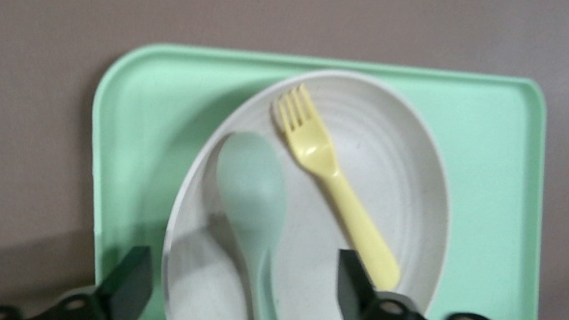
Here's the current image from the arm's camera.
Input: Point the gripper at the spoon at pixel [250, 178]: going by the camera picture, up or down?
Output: up
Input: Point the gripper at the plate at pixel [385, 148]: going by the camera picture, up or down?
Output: up
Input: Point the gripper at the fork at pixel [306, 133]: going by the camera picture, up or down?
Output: up
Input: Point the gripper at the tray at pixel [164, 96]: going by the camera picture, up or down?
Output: up
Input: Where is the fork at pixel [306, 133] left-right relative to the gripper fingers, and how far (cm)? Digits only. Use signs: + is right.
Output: 3.3
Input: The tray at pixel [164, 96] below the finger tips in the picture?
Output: no
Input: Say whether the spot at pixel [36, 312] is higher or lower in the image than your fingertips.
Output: lower
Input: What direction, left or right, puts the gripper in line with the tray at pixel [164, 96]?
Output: left
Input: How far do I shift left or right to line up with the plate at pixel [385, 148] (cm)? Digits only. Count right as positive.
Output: 8.8
